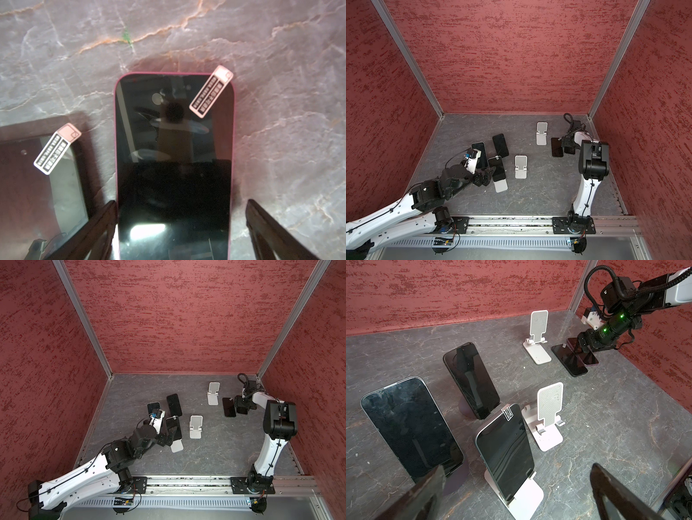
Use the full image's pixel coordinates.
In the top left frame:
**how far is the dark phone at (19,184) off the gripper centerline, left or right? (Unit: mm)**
94 millimetres left to line up with the dark phone at (19,184).

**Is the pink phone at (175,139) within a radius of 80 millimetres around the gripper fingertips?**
yep

